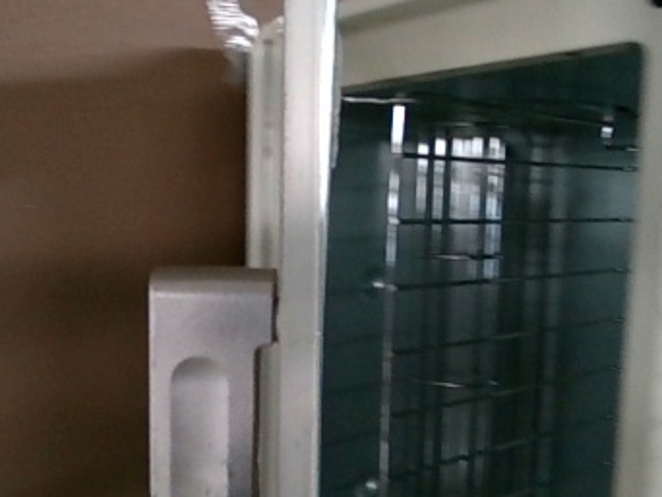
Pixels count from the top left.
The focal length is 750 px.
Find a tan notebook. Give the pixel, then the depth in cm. I'd need a view that shows the tan notebook, and this one doesn't.
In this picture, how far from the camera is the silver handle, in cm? 16.5cm.
